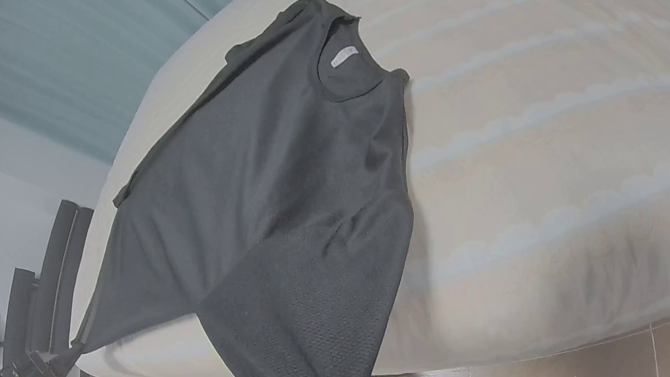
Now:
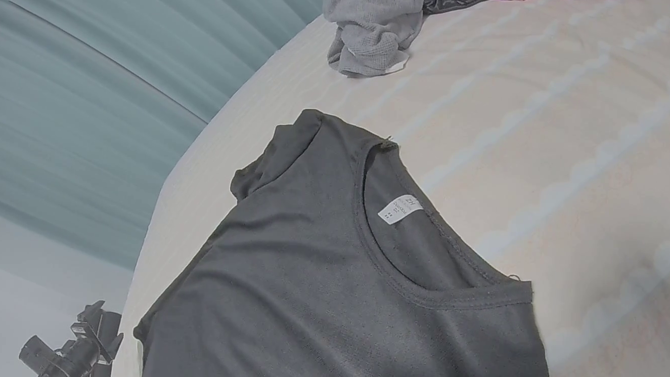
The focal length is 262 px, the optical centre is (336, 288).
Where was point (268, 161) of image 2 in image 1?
[262, 36]
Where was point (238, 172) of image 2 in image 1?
[236, 46]
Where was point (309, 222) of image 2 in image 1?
[285, 74]
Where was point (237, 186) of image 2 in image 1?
[230, 54]
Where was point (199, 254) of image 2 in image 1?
[183, 115]
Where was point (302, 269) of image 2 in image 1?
[271, 106]
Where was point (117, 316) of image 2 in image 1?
[89, 211]
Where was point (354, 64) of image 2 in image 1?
out of view
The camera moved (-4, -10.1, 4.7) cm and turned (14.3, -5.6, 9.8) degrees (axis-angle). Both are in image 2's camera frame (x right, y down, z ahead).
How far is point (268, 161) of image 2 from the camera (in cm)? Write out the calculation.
In image 1: (262, 36)
Lens distortion: too large to triangulate
Depth ≈ 37.0 cm
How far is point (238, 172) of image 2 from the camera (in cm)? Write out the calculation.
In image 1: (236, 46)
Lens distortion: too large to triangulate
Depth ≈ 40.0 cm
